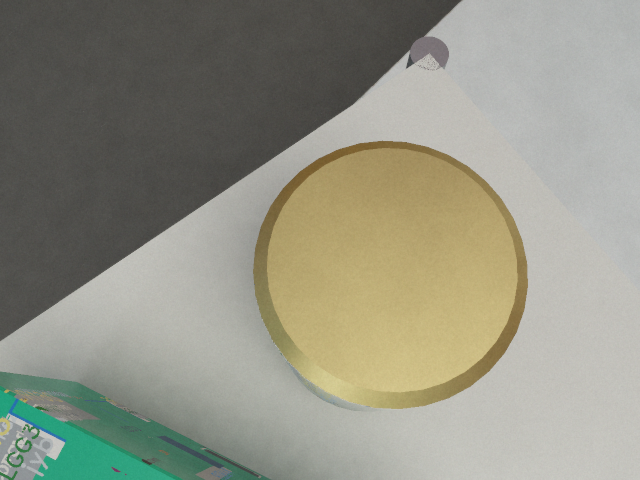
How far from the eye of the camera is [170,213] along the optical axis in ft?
4.853

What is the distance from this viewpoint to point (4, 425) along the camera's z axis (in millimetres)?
174

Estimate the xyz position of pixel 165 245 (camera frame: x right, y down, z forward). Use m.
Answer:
(-0.069, 0.002, 0.281)

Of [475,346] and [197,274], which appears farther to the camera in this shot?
[197,274]

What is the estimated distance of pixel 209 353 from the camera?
26.8 centimetres

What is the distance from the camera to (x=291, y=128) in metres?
1.538

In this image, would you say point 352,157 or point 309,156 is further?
point 309,156

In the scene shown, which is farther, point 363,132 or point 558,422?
point 363,132

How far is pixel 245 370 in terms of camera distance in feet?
0.873

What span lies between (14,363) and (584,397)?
24.1 cm

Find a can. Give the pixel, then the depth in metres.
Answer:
(389,276), 0.165 metres

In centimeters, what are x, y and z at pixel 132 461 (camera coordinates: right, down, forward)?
(-5.1, 6.0, 17.2)

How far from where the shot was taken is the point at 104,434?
0.593ft

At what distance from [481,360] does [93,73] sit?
160.8 centimetres

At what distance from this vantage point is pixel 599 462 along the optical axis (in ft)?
0.841

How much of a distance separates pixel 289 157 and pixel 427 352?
0.154 meters

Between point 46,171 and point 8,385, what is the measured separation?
4.768ft

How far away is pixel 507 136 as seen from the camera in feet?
2.373
